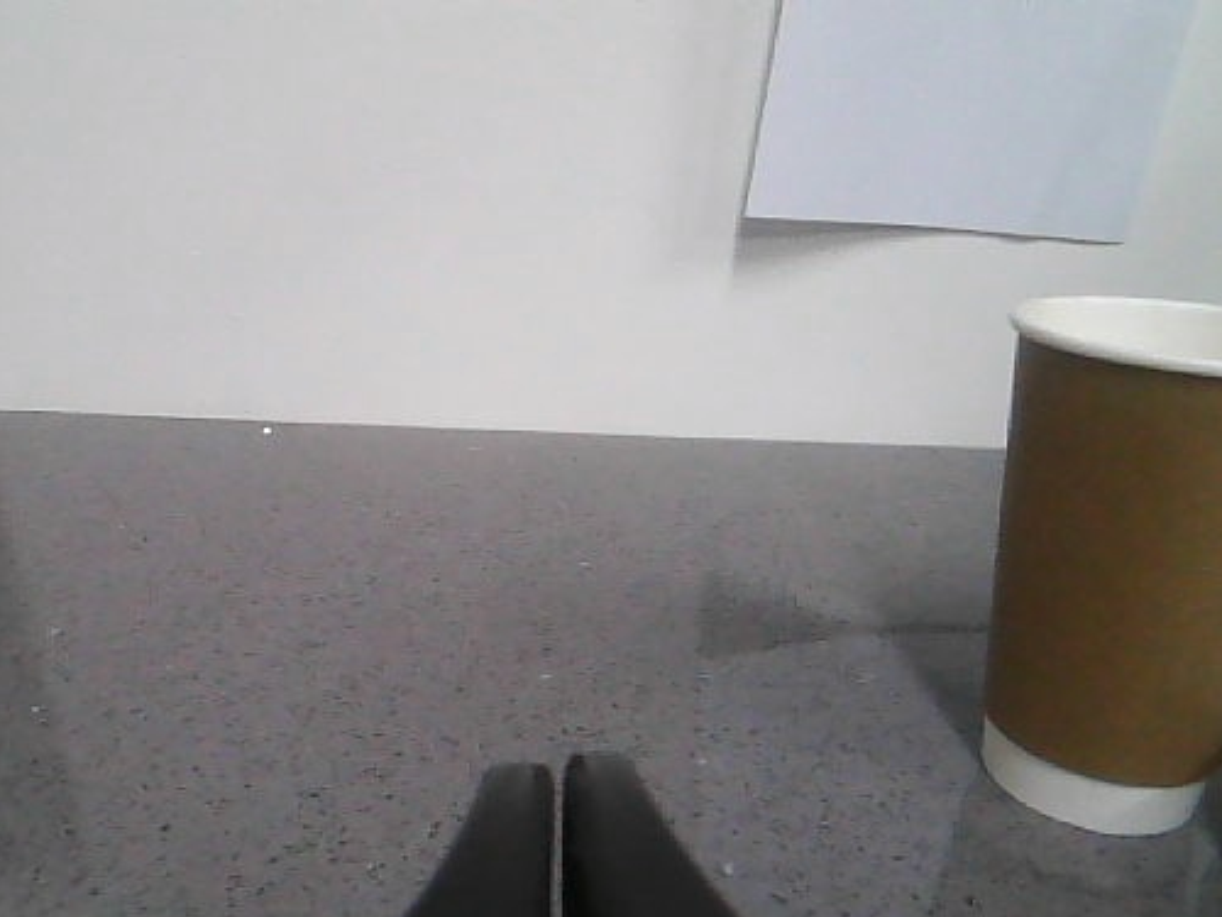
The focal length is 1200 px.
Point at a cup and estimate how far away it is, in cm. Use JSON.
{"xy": [1181, 434], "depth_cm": 27.3}
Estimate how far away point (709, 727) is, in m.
0.350
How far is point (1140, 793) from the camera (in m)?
0.305
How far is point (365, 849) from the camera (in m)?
0.288
